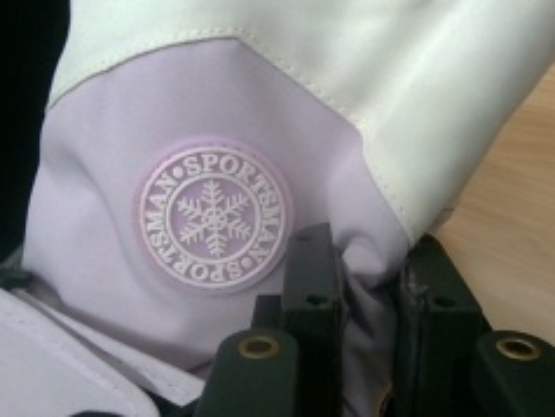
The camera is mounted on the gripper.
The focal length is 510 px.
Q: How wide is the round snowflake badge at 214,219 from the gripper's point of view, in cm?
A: I'd estimate 2.6 cm.
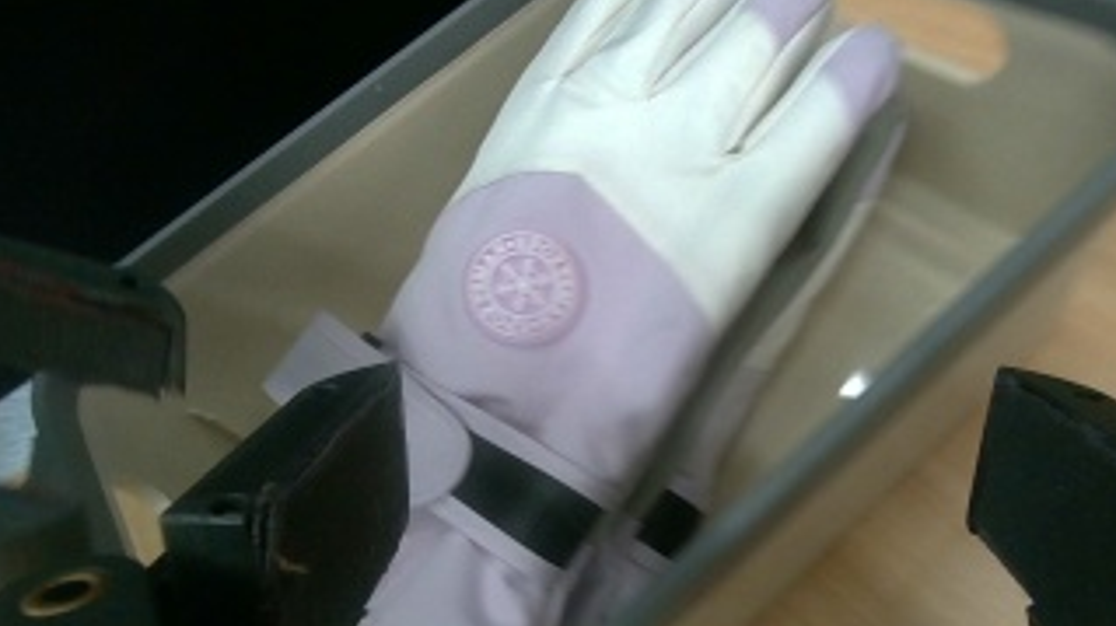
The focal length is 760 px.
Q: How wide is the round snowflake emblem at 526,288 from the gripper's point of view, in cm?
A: I'd estimate 2.9 cm.
